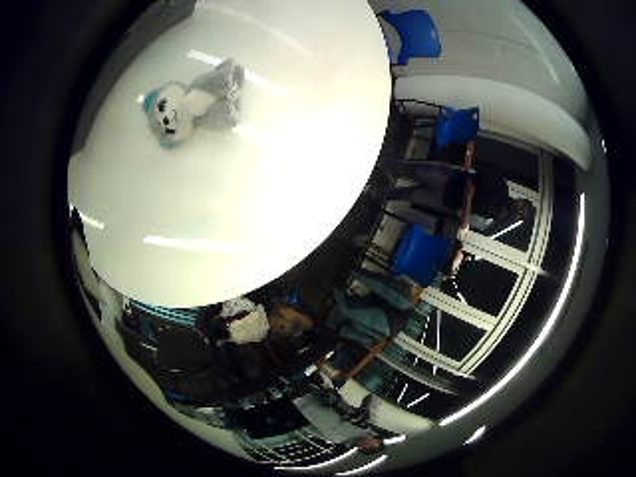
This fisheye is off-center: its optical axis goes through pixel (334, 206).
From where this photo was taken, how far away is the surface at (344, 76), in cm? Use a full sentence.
The distance between the lens and the surface at (344, 76) is 32 centimeters.
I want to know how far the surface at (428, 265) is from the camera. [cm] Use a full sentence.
Seen from the camera, the surface at (428, 265) lies at a depth of 108 centimeters.
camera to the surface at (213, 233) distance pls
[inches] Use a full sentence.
Along the camera's viewing axis, the surface at (213, 233) is 9 inches out.
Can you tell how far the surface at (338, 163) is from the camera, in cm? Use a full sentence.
The surface at (338, 163) has a depth from the camera of 40 centimeters.
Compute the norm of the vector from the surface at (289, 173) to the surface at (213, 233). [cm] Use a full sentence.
The segment joining the surface at (289, 173) and the surface at (213, 233) has a length of 19 centimeters.
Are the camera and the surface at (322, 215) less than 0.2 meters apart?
nope
